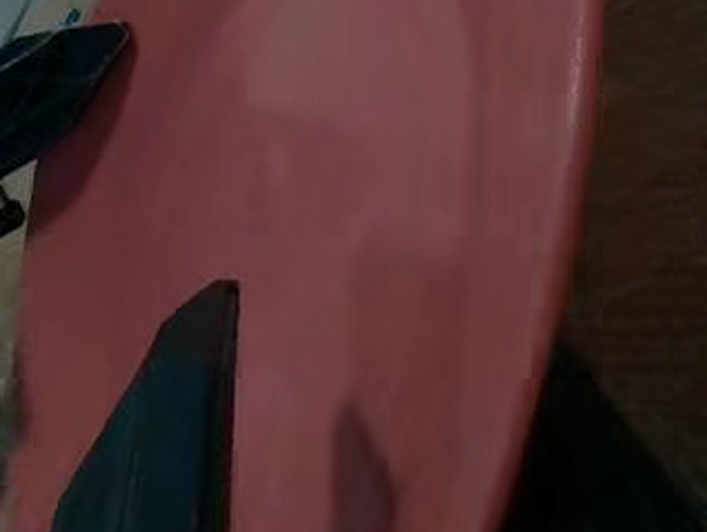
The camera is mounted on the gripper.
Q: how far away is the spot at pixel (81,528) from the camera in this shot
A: around 0.072 metres
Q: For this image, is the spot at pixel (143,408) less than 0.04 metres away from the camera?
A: no
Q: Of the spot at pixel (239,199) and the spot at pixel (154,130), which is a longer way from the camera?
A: the spot at pixel (154,130)
